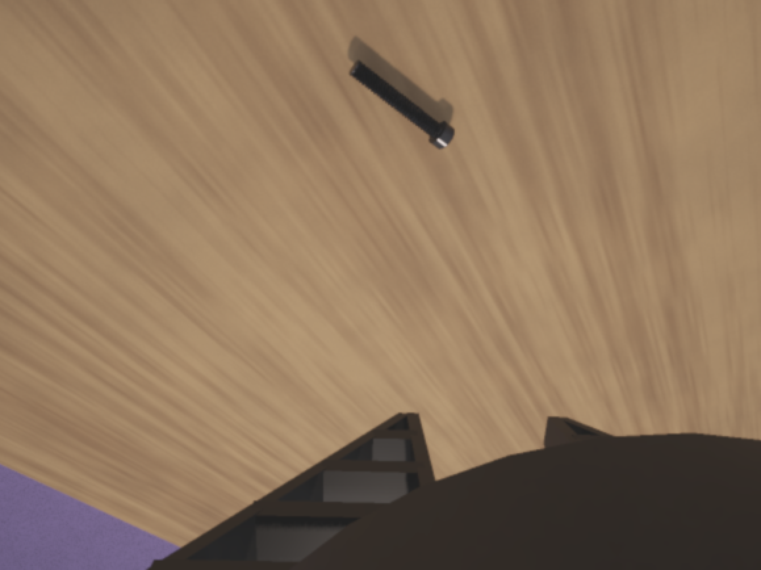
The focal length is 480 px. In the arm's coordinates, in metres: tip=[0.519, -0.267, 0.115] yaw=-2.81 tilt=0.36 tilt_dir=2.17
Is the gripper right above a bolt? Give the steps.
Bolt: pixel (404, 105)
Going straight down, the gripper lands at: (404, 167)
Gap right in the picture ≈ -0.004 m
Gap up in the picture ≈ 0.027 m
Picture right, in the arm's axes = (cos(yaw), sin(yaw)) = (cos(-2.81), sin(-2.81)) = (-0.946, -0.326)
Picture up, in the arm's axes = (-sin(yaw), cos(yaw)) = (0.326, -0.946)
Move = gap right × picture right + gap up × picture up = -0.004 × (-0.946, -0.326) + 0.027 × (0.326, -0.946) = (0.013, -0.024) m
Goal = tip + move = (0.519, -0.267) + (0.013, -0.024) = (0.532, -0.291) m
Length of the move = √(0.013² + (-0.024)²) = 0.027 m
Lined up (within 0.02 m)? 0.027 ≥ 0.02, so no
